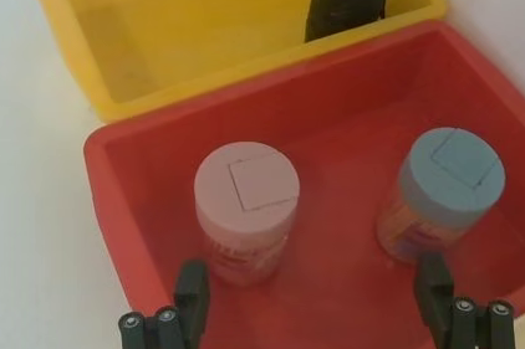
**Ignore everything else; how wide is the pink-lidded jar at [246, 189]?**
Best guess: 4.5 centimeters.

